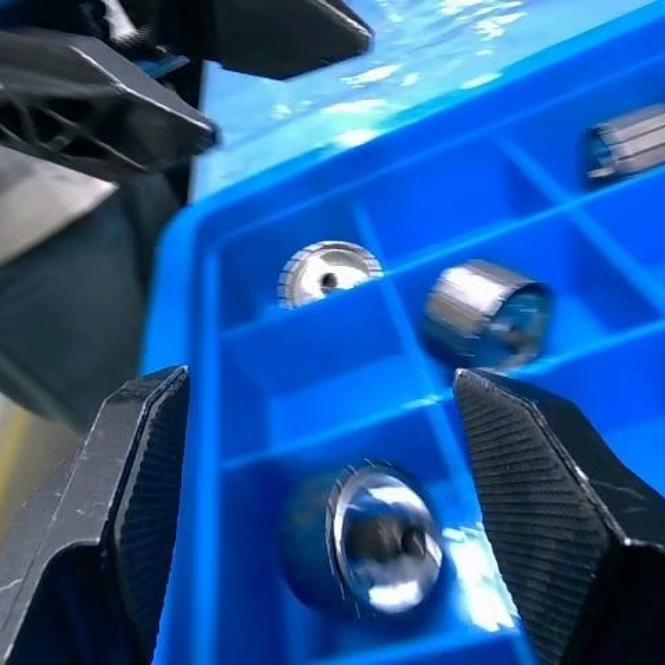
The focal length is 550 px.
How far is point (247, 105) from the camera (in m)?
0.407
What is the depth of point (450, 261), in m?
0.162
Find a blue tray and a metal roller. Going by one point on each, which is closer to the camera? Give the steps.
Blue tray: at (315, 387), depth ≈ 17.9 cm
Metal roller: at (488, 312), depth ≈ 14.5 cm
Comparison: 14.5 < 17.9
Answer: metal roller
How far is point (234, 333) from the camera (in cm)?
17.2
